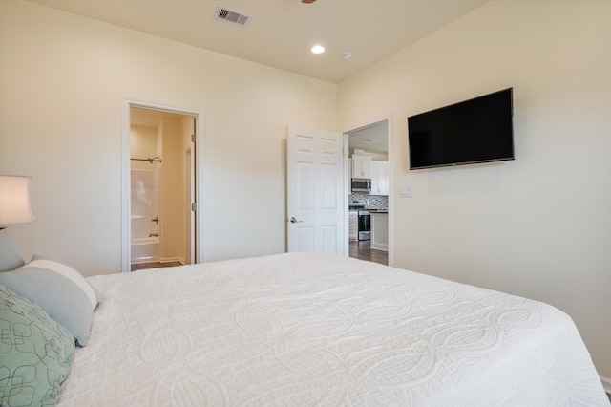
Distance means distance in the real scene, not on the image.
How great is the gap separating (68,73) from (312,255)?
2.65 meters

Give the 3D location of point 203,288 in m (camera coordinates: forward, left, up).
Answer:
(1.46, 0.52, -0.43)

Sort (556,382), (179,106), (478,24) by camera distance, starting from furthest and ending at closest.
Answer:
(179,106) > (478,24) > (556,382)

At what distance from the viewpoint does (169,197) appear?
5.43 metres

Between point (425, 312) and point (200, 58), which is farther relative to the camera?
point (200, 58)

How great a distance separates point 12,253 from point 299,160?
2723 millimetres

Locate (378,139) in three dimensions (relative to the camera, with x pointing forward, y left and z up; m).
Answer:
(7.08, -1.80, 1.57)

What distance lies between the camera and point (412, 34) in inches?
112

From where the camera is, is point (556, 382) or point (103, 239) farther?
point (103, 239)

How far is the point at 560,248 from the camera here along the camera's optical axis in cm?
198

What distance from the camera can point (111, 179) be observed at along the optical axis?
2.68 m

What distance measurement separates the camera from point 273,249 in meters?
3.54

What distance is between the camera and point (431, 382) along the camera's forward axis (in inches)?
27.1

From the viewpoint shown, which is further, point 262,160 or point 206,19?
point 262,160

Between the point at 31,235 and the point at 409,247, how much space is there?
3464mm

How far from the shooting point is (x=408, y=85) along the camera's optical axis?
3.06m

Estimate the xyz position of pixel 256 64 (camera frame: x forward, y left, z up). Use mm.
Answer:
(3449, 591, 1669)

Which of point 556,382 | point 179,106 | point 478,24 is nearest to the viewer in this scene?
point 556,382

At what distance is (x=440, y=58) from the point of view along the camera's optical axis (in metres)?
2.76

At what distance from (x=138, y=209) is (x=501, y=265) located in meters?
5.72

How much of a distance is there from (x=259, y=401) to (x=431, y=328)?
0.64 metres

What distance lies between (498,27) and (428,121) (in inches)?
34.0

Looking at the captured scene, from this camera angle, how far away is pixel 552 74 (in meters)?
2.03
